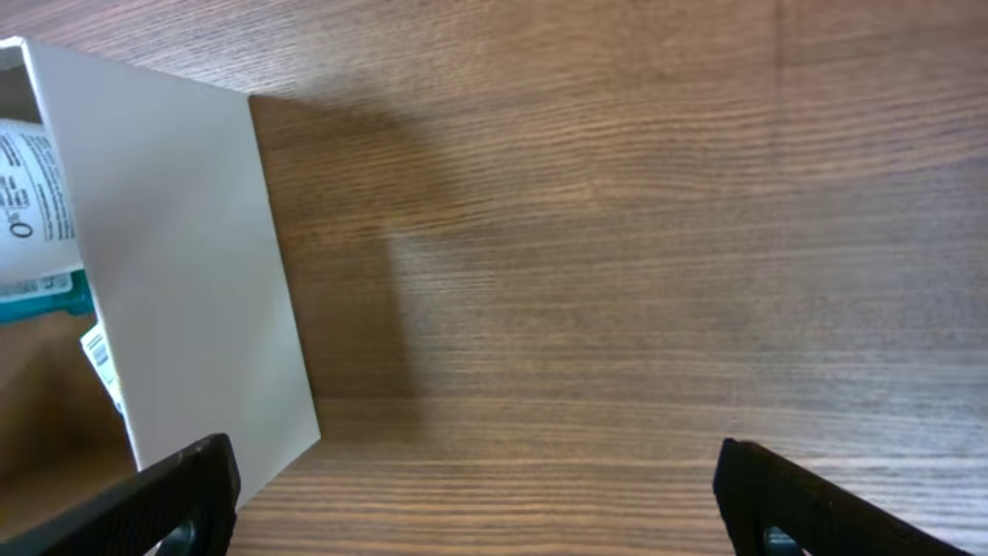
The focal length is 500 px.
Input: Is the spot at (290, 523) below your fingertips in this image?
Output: Yes.
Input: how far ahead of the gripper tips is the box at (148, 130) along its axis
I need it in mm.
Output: About 124 mm.
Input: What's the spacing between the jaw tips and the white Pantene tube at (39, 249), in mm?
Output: About 170 mm.
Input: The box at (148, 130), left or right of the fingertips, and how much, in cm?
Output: Left by 13.1 cm.
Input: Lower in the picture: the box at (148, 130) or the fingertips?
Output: The fingertips.
